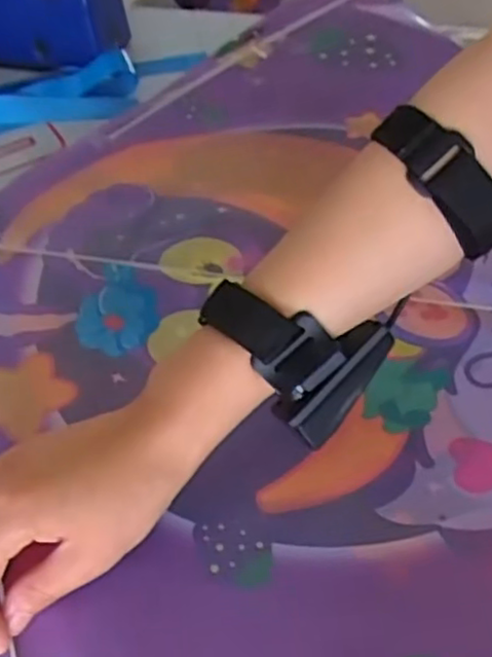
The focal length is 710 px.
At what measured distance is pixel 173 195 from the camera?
518 millimetres

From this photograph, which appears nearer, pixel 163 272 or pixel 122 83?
pixel 163 272

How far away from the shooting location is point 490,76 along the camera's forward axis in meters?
0.295

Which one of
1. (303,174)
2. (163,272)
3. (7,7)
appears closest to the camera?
(163,272)

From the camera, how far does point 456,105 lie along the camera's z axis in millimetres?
298

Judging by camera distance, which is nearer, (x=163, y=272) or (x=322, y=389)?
(x=322, y=389)

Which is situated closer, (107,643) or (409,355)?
(107,643)

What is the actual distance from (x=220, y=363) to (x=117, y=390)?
0.400 feet

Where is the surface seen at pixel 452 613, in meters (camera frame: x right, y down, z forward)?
(0.094, 0.130, 0.320)

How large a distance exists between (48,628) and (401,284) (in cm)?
22.9

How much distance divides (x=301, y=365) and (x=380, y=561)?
10.6cm

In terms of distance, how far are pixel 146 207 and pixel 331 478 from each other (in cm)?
24.8

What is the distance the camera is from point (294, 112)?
1.933 feet

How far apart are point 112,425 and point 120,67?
402 mm

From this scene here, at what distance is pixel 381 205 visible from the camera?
302 millimetres

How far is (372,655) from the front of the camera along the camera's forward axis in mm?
310

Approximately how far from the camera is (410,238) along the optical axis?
307mm

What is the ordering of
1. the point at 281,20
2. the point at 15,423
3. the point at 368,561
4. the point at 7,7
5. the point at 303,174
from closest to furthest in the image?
the point at 368,561
the point at 15,423
the point at 303,174
the point at 7,7
the point at 281,20

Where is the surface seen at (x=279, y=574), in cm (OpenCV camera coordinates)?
(1.6, 11.8, 33.7)

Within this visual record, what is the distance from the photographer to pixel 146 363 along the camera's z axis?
1.405 ft

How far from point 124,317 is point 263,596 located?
0.197 m

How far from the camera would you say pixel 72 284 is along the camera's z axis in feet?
1.519

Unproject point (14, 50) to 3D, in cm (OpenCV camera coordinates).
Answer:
(-21.1, -25.2, 64.7)
